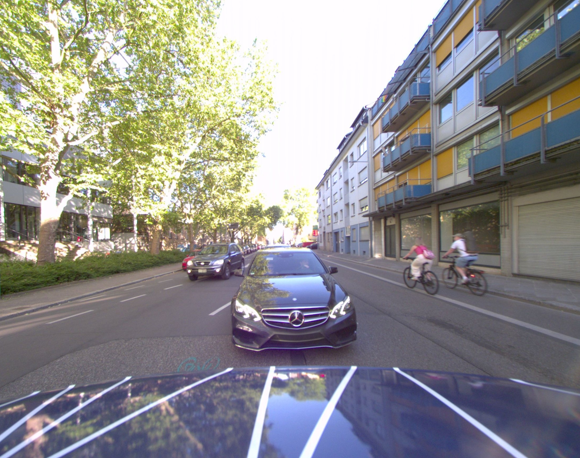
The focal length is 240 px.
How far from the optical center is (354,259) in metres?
22.3

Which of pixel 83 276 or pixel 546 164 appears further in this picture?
pixel 83 276

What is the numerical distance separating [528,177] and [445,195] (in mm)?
2907

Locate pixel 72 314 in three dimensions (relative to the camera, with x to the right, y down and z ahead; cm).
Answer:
(-603, 235, 606)

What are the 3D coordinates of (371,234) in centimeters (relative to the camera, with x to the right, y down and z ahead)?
(723, 56, 2225)

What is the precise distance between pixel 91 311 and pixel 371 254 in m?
20.5

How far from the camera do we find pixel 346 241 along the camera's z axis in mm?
30665

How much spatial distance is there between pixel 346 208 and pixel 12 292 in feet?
95.3

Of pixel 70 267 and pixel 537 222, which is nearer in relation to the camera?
pixel 537 222

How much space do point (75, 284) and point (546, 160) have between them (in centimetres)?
1698

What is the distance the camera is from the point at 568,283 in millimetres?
7731

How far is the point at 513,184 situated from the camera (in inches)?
371

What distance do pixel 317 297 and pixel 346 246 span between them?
91.2 ft

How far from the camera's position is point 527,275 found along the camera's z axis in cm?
896

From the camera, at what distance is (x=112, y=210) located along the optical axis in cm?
3028

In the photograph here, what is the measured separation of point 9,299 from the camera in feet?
23.0

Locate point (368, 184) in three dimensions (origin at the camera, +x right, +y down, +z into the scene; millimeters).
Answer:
(7064, -4017, 22994)

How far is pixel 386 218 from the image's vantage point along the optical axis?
19.5m

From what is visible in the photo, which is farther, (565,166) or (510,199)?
(510,199)

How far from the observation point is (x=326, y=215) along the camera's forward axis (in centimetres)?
4185

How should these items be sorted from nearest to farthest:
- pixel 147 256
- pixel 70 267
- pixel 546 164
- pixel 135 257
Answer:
pixel 546 164 → pixel 70 267 → pixel 135 257 → pixel 147 256

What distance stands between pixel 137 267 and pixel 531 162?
18402 mm

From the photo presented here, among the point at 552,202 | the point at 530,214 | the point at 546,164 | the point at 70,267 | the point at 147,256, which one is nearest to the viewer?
the point at 546,164
